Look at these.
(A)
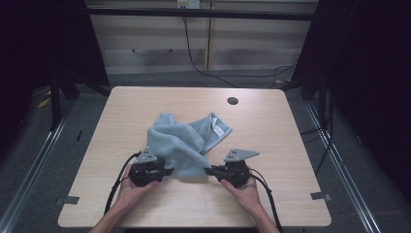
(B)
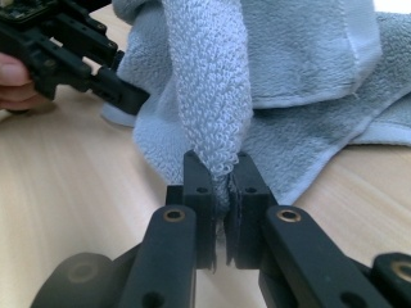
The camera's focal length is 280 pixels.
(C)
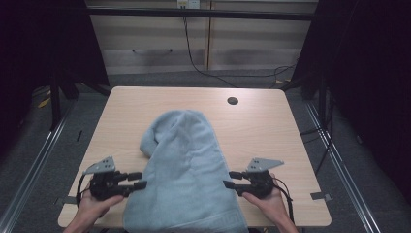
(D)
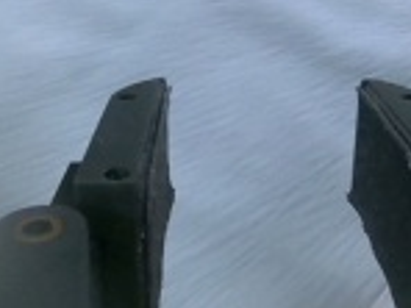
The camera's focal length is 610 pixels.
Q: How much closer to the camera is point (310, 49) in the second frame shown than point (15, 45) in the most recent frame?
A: 6.9 centimetres.
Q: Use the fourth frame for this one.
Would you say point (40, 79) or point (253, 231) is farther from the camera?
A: Point (40, 79).
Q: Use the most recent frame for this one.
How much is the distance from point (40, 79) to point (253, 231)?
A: 9.9 centimetres.
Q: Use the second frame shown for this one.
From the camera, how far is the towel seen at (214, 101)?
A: 10.5 centimetres.
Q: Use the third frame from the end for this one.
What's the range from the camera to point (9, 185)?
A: 21.2 centimetres.
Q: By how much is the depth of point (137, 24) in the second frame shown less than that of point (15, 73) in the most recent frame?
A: 3.2 centimetres.
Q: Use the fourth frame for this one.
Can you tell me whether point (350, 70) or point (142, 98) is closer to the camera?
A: Point (142, 98).
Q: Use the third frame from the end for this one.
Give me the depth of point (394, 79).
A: 17.0 centimetres.
